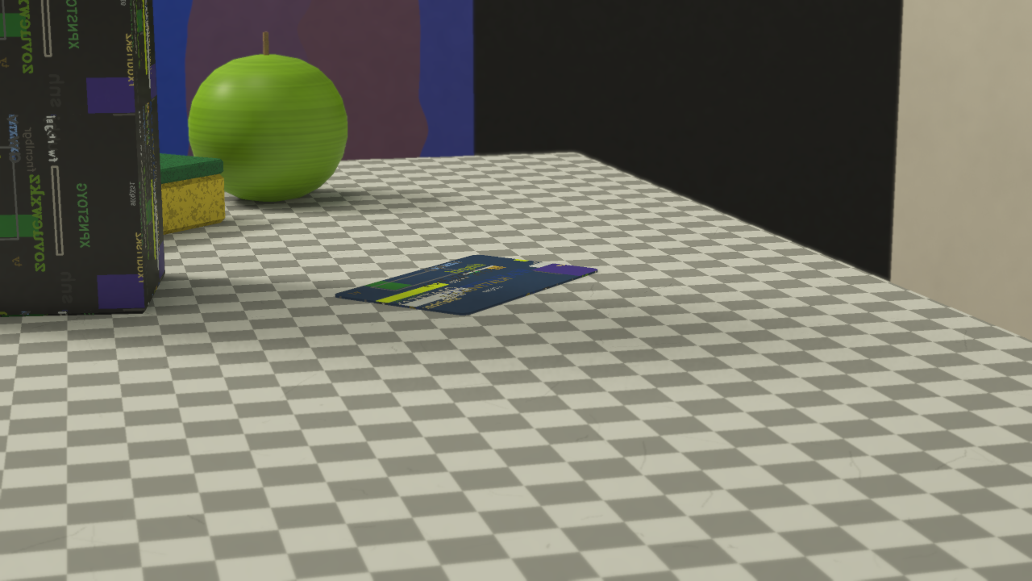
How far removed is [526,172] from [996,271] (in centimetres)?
26.0

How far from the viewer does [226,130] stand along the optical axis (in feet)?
2.35

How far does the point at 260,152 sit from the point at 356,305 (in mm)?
199

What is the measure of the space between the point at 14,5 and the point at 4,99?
29 millimetres

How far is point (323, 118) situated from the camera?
72.6 cm

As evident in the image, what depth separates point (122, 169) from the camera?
51.4cm

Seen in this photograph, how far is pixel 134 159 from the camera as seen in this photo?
513 mm

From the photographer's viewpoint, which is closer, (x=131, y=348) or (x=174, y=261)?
(x=131, y=348)

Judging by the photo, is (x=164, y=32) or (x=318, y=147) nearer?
(x=318, y=147)

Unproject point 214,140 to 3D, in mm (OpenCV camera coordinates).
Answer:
(-131, -65, 719)

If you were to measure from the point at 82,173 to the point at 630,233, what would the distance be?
0.780ft

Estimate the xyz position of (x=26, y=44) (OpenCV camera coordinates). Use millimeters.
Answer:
(-149, -75, 503)

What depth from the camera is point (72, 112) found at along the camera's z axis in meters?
0.51

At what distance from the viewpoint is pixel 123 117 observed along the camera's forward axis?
20.09 inches

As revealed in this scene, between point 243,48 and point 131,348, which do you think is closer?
point 131,348

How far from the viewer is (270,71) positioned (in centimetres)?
72.2

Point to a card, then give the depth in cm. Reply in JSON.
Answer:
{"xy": [467, 284], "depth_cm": 56.4}

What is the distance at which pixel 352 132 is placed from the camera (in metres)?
1.19
